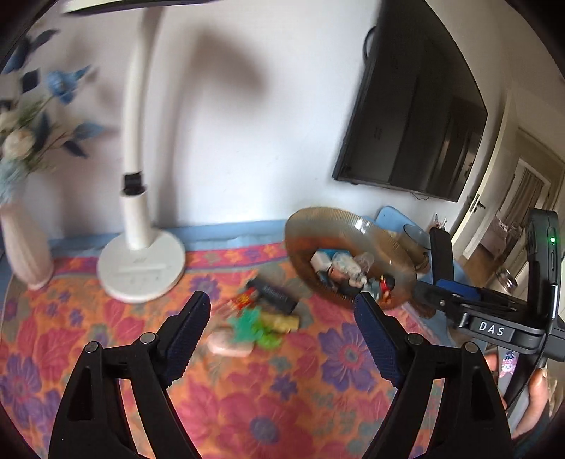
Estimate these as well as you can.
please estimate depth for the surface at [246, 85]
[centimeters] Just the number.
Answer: 30.9
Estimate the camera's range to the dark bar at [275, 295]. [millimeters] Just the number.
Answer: 318
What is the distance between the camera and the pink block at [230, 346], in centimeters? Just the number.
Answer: 23.6
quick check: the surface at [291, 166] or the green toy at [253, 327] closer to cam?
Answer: green toy at [253, 327]
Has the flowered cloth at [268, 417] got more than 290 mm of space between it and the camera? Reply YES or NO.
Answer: NO
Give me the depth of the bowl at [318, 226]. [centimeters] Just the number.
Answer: 47.1
